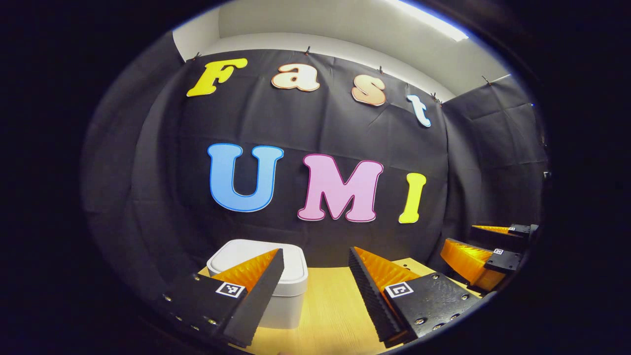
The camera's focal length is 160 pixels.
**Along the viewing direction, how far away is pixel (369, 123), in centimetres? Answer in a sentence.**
The distance between the lens and pixel (369, 123) is 67.7 centimetres.

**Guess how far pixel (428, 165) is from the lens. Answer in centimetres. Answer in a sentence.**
Looking through the camera, pixel (428, 165) is about 72.3 centimetres away.

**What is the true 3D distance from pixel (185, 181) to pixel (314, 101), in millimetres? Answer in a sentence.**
The real-world distance between pixel (185, 181) and pixel (314, 101) is approximately 720 millimetres.

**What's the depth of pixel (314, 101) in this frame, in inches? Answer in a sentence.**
The camera is separated from pixel (314, 101) by 24.4 inches.

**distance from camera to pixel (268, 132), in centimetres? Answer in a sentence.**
Pixel (268, 132) appears at a camera distance of 58.8 centimetres.

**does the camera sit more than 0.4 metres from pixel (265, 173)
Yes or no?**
Yes

